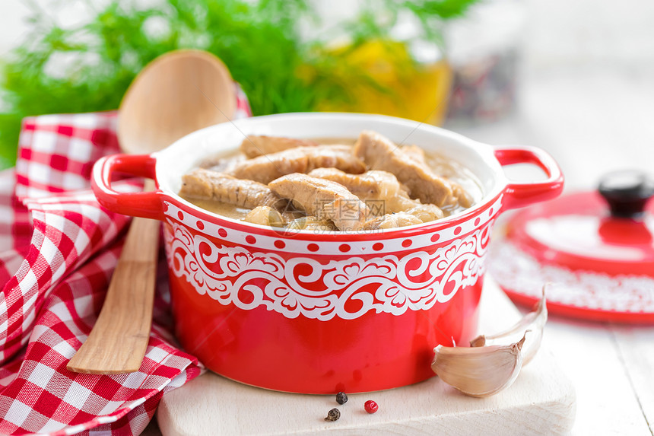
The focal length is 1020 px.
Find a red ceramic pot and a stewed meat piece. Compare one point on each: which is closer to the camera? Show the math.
Red ceramic pot: at (321, 277), depth ≈ 34.8 cm
Stewed meat piece: at (298, 162), depth ≈ 39.9 cm
Depths: 34.8 < 39.9
Closer: red ceramic pot
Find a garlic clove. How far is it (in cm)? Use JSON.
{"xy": [479, 367], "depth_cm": 36.4}
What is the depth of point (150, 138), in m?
0.487
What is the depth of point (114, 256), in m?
0.425
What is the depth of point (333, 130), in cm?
45.3
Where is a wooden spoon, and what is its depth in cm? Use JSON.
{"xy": [140, 132], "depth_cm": 48.7}
